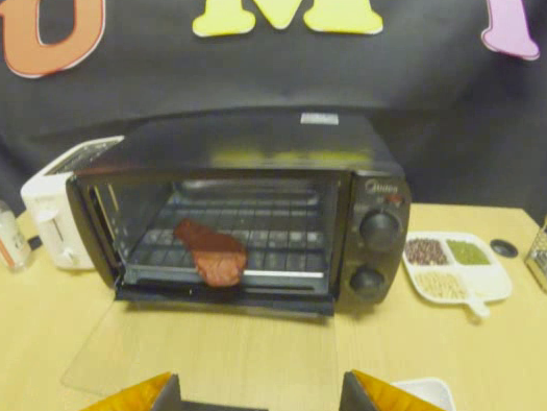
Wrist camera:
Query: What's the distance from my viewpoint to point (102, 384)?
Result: 26.5cm
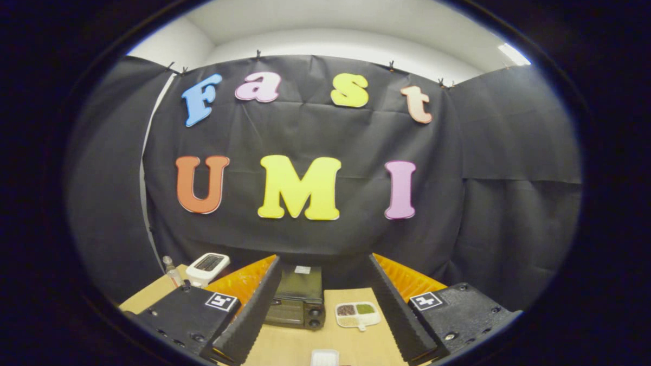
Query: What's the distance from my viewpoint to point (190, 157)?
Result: 65.2cm
